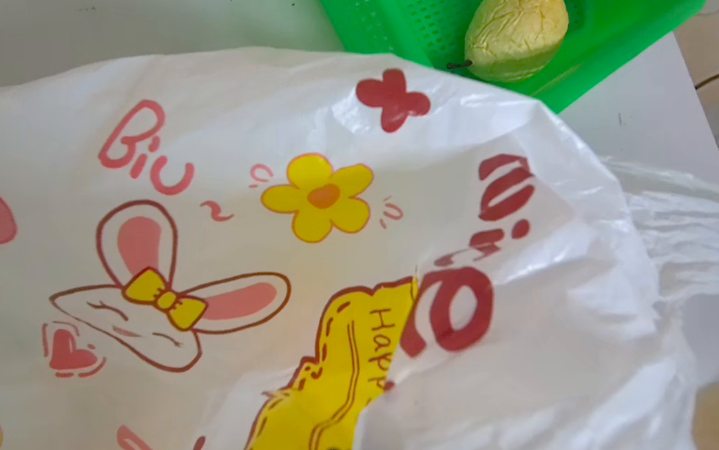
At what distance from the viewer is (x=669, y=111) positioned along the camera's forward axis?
1.679 feet

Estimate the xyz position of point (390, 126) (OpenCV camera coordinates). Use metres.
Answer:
(0.010, -0.031, 0.154)

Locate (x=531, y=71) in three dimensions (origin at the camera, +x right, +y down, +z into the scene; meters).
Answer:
(0.140, -0.118, 0.375)

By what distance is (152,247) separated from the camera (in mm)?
177

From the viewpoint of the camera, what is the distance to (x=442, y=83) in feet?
0.490

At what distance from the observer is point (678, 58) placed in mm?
543

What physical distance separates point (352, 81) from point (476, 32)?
0.780 ft

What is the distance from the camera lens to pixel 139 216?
0.576ft

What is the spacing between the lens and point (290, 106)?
16.1 cm

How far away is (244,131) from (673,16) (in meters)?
0.401

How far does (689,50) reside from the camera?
605 millimetres

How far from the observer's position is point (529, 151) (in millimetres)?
144

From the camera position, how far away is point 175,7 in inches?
11.27

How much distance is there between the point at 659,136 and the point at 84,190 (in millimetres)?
538

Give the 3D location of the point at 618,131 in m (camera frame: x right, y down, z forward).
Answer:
(0.259, -0.088, 0.463)
